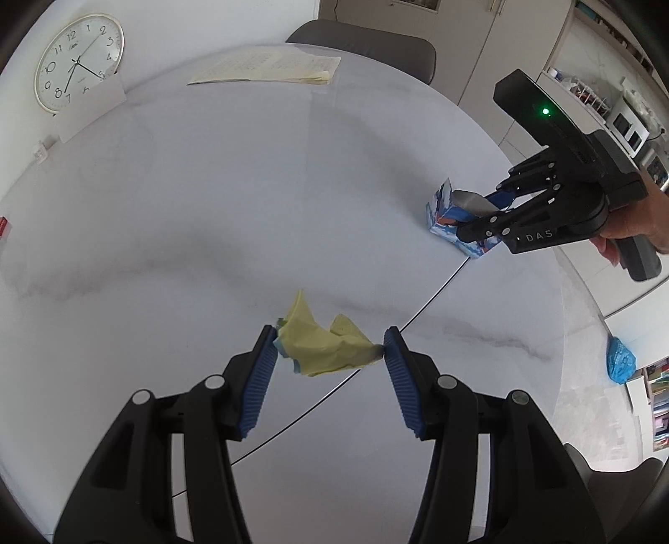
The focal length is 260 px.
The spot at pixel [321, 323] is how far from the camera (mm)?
195
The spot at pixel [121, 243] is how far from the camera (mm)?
202
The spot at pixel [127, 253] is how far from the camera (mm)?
199
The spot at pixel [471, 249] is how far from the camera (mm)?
231
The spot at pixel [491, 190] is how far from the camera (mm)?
302
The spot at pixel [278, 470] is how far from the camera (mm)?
141
